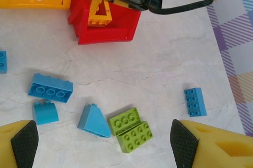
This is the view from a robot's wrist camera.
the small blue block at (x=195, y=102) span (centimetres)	6.3
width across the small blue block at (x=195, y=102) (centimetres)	3.8
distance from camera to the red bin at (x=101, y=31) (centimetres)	35.6
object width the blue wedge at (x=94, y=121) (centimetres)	4.5
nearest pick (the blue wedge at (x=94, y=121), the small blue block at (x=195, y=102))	blue wedge
